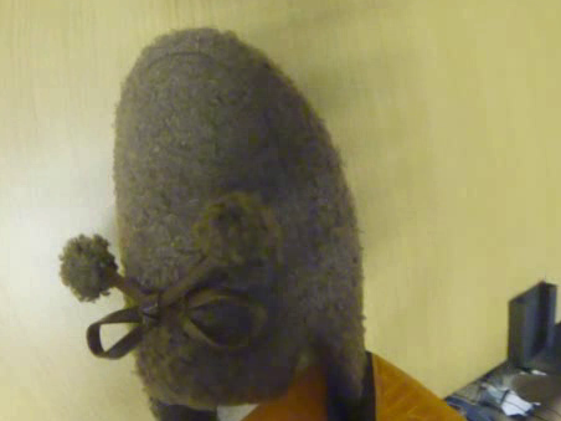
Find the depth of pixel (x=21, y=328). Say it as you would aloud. one hundred seventy-five millimetres
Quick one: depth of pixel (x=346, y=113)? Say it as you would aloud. two hundred thirty-seven millimetres
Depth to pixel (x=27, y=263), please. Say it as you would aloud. one hundred seventy-eight millimetres
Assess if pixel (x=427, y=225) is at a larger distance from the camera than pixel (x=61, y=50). yes
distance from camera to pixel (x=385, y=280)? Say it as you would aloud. two hundred fifty-four millimetres
